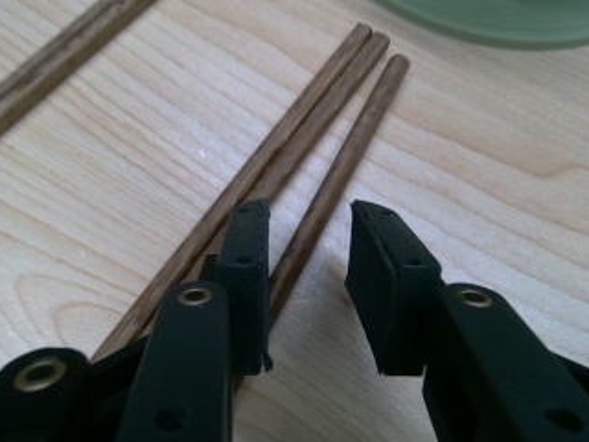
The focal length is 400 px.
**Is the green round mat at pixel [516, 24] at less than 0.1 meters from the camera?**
No.

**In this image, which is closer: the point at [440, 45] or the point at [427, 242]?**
The point at [427, 242].

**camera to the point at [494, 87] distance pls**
0.147 meters.

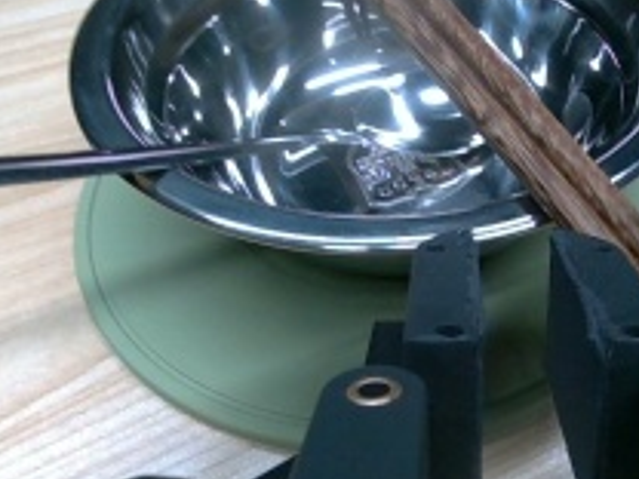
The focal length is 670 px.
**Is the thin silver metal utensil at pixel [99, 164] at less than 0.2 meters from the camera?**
Yes.

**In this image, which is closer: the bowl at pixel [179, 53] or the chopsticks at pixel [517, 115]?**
The chopsticks.

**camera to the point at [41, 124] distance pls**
0.224 meters.

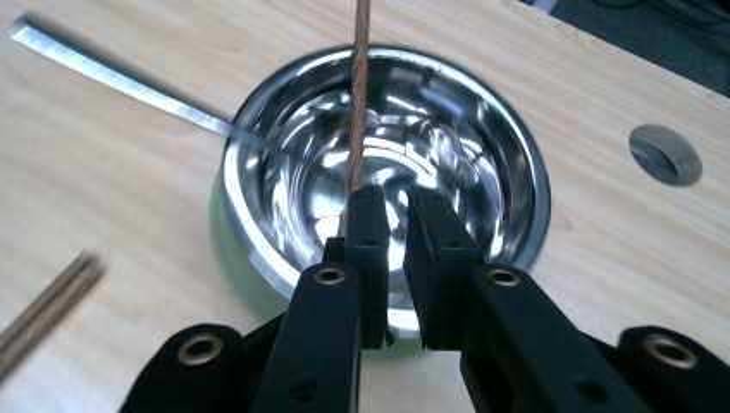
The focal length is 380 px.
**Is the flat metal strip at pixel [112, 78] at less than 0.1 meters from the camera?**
No.

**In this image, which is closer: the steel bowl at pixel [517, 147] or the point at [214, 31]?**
The steel bowl at pixel [517, 147].

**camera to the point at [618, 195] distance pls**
0.228 meters.

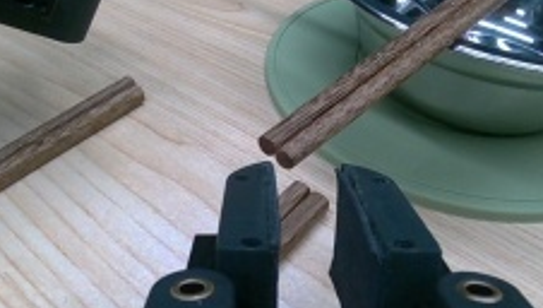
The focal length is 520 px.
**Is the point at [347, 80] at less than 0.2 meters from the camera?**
Yes.

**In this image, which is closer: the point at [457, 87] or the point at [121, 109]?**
The point at [457, 87].

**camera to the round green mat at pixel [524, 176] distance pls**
0.180 meters.

